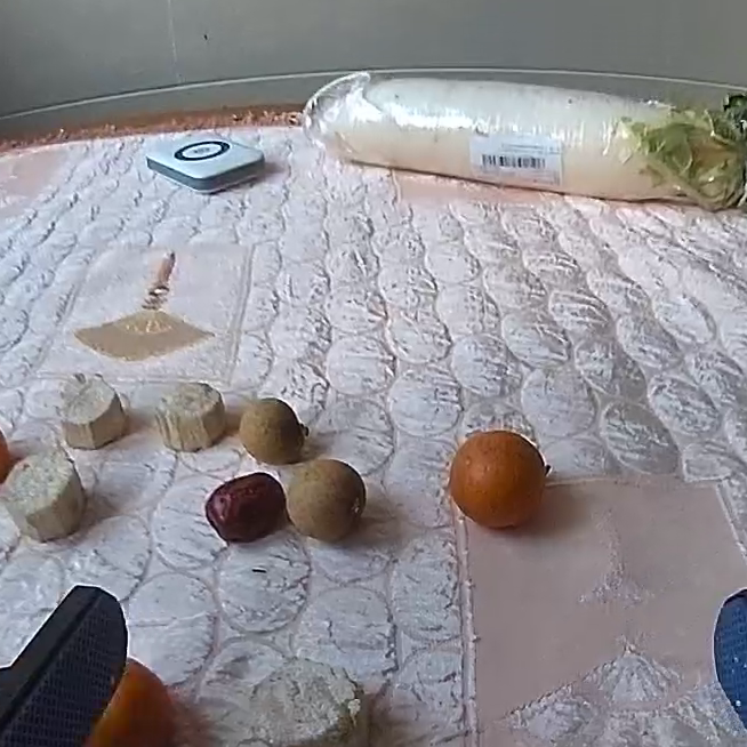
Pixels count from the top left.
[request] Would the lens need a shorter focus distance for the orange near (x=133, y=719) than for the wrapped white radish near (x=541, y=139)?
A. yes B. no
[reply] A
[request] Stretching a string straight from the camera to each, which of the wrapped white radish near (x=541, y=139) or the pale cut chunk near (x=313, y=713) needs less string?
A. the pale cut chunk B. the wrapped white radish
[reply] A
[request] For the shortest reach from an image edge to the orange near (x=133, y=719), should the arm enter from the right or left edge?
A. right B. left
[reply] B
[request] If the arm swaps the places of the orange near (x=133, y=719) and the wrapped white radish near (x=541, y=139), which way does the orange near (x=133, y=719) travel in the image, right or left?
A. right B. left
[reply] A
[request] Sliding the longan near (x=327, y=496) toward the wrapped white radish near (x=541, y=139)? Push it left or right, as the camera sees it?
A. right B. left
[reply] A
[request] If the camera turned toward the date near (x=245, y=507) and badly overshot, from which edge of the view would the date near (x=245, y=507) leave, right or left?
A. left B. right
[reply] B
